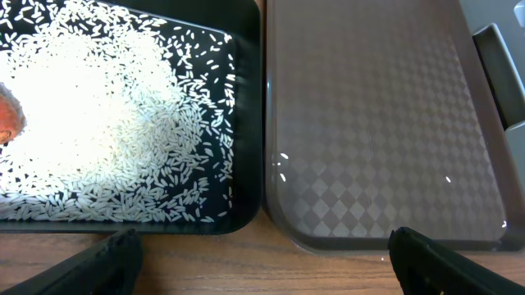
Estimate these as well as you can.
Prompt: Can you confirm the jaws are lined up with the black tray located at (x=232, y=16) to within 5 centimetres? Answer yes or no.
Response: No.

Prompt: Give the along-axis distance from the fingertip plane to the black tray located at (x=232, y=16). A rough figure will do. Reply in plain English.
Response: In the gripper's forward direction, the gap from the tips to the black tray located at (x=232, y=16) measures 19 centimetres.

